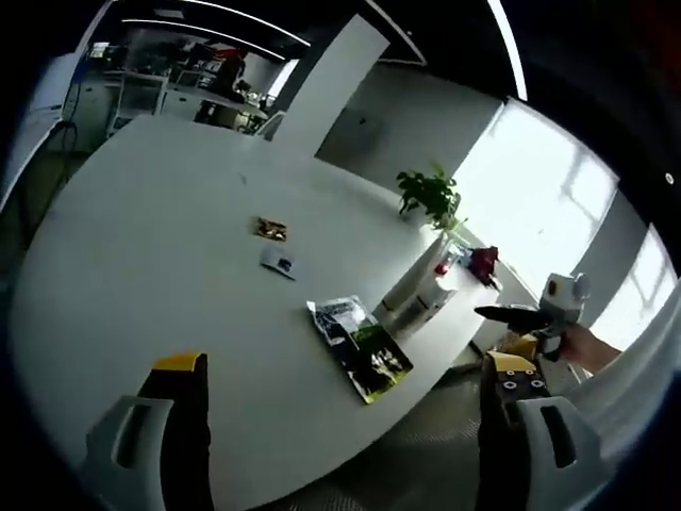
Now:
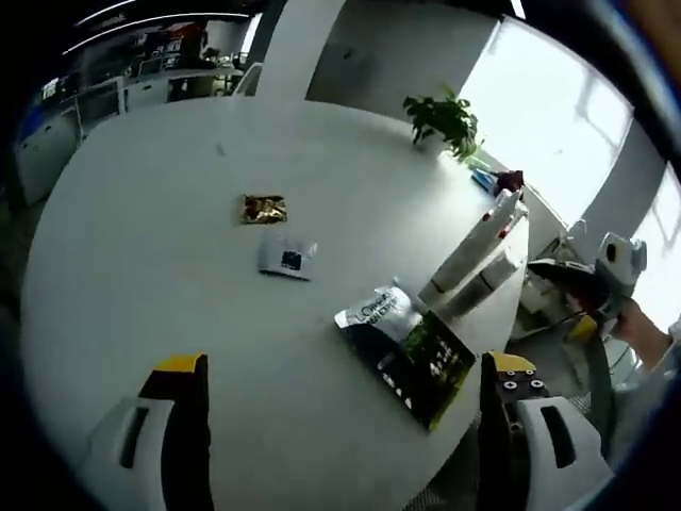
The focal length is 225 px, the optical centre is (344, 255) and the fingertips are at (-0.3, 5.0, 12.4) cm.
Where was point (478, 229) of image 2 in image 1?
[419, 261]
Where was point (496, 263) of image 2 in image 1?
[430, 288]
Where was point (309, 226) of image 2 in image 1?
[302, 248]
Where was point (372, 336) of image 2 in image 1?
[331, 324]
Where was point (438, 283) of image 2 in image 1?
[386, 302]
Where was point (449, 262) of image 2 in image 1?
[396, 287]
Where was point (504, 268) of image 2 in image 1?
[437, 292]
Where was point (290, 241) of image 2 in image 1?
[286, 253]
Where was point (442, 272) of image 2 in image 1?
[390, 293]
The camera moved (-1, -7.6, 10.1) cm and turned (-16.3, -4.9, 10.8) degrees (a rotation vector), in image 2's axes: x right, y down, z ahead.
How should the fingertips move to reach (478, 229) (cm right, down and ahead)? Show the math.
In image 1: (419, 261)
Lens distortion: too large to triangulate
Depth ≈ 20.1 cm
Right of the camera ≈ 13.7 cm
Down from the camera ≈ -2.7 cm
From the fingertips = (right, down, depth) − fingertips = (13.7, -2.7, 20.1) − (-0.3, 5.0, 12.4) = (14.0, -7.7, 7.7) cm
Between the fingers? no
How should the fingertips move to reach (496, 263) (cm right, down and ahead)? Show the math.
In image 1: (430, 288)
Lens distortion: significant, but it mostly cancels in the depth
Without the rotation = (430, 288) rotated by (16.3, 4.9, -10.8) degrees = (453, 204)
Shift in y = 204 − 263 = -59 px
Pixels from centre = 204 − 255 = -51 px
Depth = (focal length × move down − pixels from centre × move ahead) ÷ shift = (225 × (-7.6) − (-51) × 10.1) ÷ (-59) = (-1710 − (-515.1)) ÷ (-59) = -1194.9 ÷ (-59) = 20.3 cm
Right of the camera ≈ 16.3 cm
Down from the camera ≈ 0.9 cm
From the fingertips = (right, down, depth) − fingertips = (16.3, 0.9, 20.3) − (-0.3, 5.0, 12.4) = (16.6, -4.1, 7.9) cm
Between the fingers? no
